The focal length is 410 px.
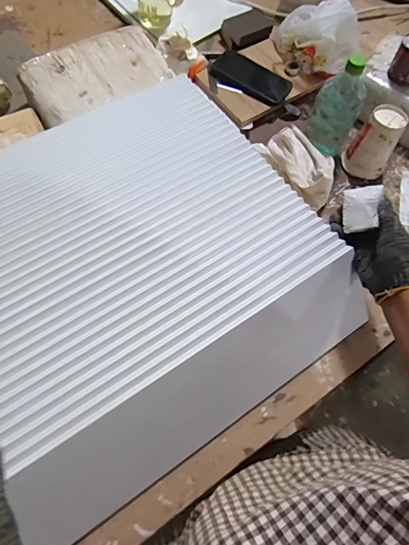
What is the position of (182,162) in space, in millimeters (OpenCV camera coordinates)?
(-39, -189, 692)

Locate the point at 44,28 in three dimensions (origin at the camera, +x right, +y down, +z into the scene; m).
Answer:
(-0.372, -0.566, 0.906)

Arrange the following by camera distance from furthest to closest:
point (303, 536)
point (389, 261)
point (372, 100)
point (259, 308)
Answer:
1. point (372, 100)
2. point (259, 308)
3. point (389, 261)
4. point (303, 536)

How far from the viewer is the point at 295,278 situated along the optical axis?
1.958ft

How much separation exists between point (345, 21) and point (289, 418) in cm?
79.7

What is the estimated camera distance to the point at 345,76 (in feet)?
2.224

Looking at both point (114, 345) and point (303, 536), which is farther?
point (114, 345)

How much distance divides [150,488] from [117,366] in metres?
0.161

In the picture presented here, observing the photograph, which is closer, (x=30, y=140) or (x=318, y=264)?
(x=318, y=264)

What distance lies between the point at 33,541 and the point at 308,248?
51.3cm

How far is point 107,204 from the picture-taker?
0.657 m

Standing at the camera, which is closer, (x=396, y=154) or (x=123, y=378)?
(x=123, y=378)

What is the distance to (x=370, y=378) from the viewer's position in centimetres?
142.4

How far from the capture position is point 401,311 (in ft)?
1.704

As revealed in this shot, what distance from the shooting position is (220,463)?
1.886 ft

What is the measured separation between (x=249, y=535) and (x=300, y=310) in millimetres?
354

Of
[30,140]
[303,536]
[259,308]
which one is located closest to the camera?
[303,536]

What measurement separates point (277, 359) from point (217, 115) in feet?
1.431

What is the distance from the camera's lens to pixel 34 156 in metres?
0.691

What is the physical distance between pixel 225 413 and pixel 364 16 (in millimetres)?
1044

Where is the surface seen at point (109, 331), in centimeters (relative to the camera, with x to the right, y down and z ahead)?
(-13.3, 8.1, 58.0)

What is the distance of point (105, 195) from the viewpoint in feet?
2.179

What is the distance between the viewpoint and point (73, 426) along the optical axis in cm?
52.3
